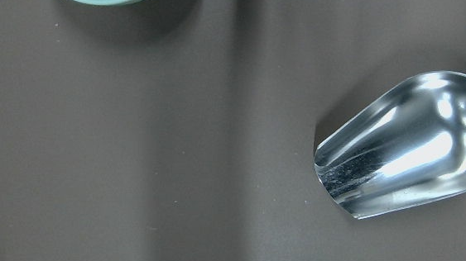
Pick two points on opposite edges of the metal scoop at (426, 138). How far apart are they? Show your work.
Actual span ≈ 9.9 cm
Edge pixels: (410, 77), (443, 198)
Apparent span = √((443 - 410)² + (198 - 77)²) = 125 px
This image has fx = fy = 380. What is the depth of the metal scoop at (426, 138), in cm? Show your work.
Depth = focal length · actual span / apparent span = 380 · 9.9 / 125 = 30.1 cm
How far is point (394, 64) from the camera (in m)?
0.322
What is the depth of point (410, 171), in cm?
30.6
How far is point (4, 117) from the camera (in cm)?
34.1
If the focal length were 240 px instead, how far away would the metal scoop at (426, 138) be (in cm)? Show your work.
Depth = focal length · actual span / apparent span = 240 · 9.9 / 125 = 19.0 cm
